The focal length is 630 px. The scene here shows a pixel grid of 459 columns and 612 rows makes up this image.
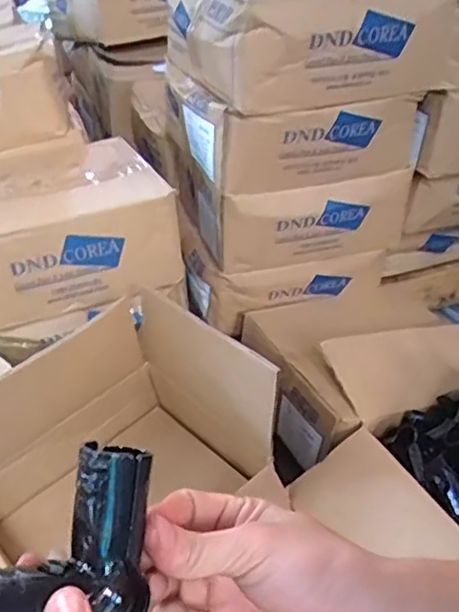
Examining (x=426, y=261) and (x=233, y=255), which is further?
(x=426, y=261)

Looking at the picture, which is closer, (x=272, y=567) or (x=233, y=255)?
(x=272, y=567)

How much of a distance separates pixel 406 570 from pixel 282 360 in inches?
24.73

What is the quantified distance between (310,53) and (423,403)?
0.491 metres

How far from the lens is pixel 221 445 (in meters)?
0.892

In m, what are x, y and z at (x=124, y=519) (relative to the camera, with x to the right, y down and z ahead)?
(-0.045, 0.091, 0.264)

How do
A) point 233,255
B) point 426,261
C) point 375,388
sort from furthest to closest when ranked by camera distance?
1. point 426,261
2. point 233,255
3. point 375,388

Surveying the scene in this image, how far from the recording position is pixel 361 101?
0.918 m

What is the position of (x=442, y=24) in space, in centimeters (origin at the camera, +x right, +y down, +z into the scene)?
(30.4, -39.9, 94.4)

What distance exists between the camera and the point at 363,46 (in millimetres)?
863

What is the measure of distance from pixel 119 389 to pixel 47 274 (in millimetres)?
209

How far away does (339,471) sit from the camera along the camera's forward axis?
0.760 meters

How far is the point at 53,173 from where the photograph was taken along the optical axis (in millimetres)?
990

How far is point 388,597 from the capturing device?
0.908 feet

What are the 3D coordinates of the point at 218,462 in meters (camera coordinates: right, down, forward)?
(-0.016, 0.226, 0.898)

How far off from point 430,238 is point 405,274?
84 mm

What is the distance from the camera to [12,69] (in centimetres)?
100.0

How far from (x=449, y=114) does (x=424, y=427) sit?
48.9 cm

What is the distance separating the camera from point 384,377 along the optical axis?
0.902m

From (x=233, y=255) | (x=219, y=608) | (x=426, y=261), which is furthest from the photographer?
(x=426, y=261)

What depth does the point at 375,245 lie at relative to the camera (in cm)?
107.7

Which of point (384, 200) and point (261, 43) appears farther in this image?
point (384, 200)

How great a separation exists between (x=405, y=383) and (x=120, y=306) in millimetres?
419
